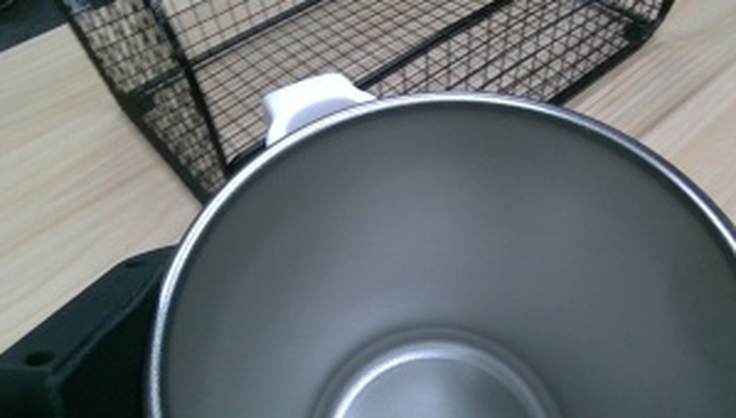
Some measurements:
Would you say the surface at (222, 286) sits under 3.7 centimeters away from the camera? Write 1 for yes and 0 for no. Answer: 0
